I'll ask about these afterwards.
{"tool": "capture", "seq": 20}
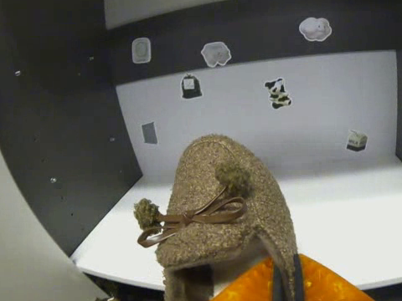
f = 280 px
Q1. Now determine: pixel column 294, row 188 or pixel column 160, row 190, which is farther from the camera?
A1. Pixel column 160, row 190 is farther.

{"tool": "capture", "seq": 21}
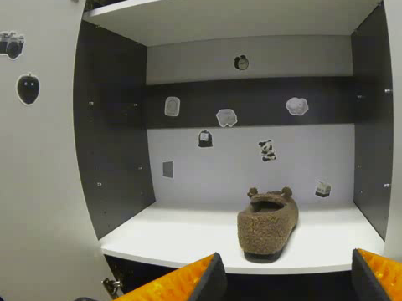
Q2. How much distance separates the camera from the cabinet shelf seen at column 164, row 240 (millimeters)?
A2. Its depth is about 475 mm.

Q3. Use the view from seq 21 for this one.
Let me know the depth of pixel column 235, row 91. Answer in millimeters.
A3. Estimated at 595 mm.

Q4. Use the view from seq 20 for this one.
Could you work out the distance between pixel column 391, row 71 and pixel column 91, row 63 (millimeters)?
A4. Approximately 503 mm.

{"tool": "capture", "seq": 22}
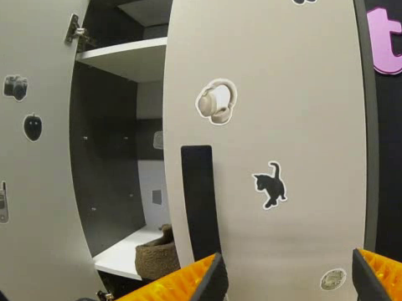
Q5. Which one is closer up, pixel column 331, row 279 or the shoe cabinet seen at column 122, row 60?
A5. pixel column 331, row 279

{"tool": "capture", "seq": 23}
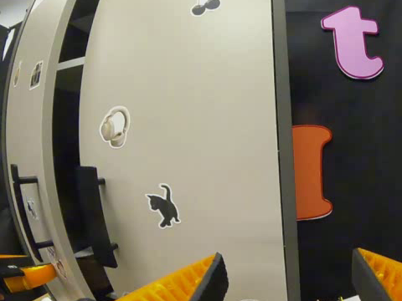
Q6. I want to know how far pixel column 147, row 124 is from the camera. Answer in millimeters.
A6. Estimated at 318 mm.

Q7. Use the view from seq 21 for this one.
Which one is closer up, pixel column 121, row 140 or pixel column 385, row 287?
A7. I'd say pixel column 385, row 287.

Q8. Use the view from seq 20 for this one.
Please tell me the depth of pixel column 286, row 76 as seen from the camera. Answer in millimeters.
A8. 392 mm or so.

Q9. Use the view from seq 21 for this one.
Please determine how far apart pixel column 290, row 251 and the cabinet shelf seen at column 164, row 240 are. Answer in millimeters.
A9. Roughly 227 mm in a straight line.

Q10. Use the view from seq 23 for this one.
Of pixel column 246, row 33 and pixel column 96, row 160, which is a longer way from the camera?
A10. Pixel column 96, row 160, I'd say.

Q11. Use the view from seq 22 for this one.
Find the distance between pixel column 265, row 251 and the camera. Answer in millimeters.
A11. I'd estimate 326 mm.

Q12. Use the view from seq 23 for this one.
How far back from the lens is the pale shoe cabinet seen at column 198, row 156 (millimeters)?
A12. About 305 mm from the camera.

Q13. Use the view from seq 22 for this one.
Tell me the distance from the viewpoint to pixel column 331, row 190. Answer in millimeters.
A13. I'd say 304 mm.

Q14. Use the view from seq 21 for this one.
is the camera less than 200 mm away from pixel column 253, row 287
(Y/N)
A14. N

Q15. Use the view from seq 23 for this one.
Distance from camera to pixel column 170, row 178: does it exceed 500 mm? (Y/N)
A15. N

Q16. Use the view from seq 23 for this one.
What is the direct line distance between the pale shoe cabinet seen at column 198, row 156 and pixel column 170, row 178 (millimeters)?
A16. Approximately 46 mm.

